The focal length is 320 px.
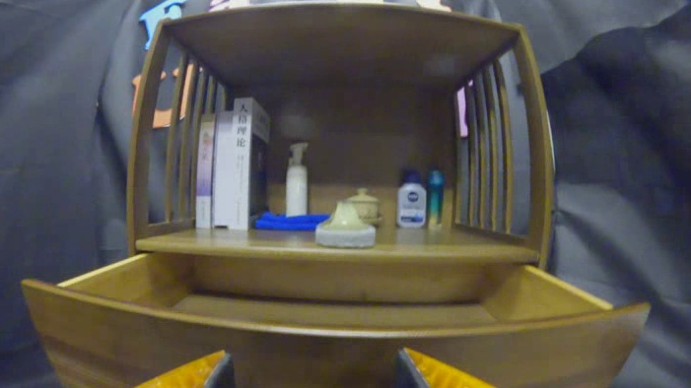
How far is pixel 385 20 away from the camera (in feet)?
1.375

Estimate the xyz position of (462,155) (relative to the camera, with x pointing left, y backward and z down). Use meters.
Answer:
(-0.258, -0.663, -0.103)

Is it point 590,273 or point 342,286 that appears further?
point 590,273

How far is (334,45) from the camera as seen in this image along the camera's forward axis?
1.683 ft

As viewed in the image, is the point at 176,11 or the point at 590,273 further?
the point at 176,11

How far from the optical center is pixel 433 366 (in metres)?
0.111

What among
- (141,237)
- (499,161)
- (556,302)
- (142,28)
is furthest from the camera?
(142,28)

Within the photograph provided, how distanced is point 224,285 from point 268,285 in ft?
0.239

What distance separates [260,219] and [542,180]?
1.570 feet

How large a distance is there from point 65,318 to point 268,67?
60.8 centimetres

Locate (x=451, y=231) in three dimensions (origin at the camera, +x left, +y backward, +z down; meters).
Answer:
(-0.208, -0.590, 0.080)

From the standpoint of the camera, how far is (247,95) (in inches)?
27.29

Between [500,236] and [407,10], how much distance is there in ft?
1.388

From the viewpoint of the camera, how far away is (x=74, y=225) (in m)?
0.769

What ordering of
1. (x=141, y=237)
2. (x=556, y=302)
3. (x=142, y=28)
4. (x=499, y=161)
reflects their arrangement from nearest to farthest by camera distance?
1. (x=556, y=302)
2. (x=141, y=237)
3. (x=499, y=161)
4. (x=142, y=28)

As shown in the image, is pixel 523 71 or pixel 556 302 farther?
pixel 523 71

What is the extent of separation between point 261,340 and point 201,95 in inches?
22.17

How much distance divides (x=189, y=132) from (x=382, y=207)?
426mm

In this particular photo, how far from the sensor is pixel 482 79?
554mm

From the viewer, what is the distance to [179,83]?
0.440 meters

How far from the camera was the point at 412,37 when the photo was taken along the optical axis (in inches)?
18.45

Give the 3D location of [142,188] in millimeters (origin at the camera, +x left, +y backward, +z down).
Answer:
(264, -356, -16)

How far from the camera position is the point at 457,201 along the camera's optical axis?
659 mm
